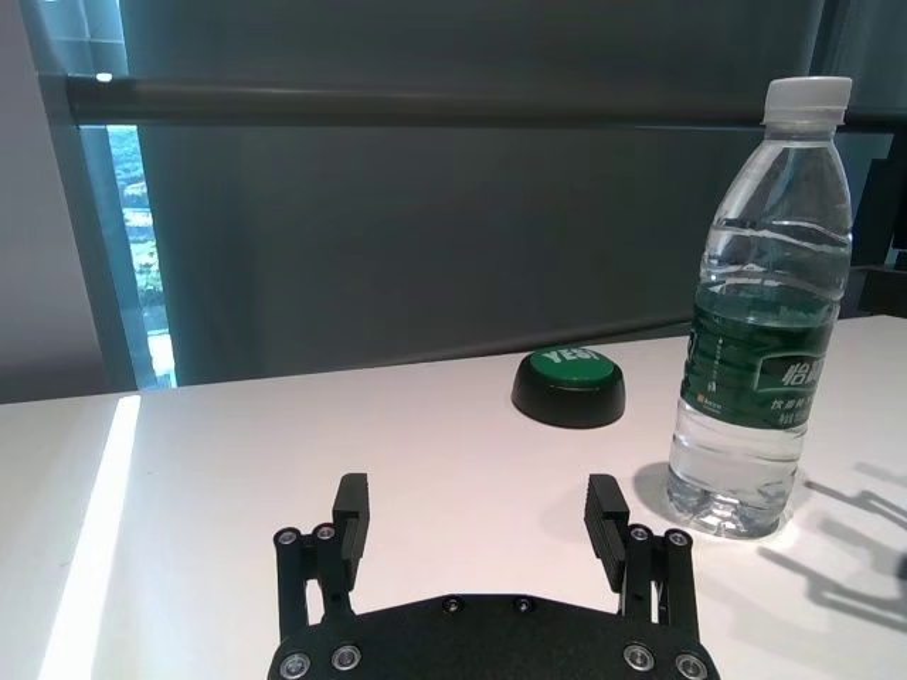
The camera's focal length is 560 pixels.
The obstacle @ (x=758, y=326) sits 24.7 centimetres from the camera.
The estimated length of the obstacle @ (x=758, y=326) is 21.6 centimetres.
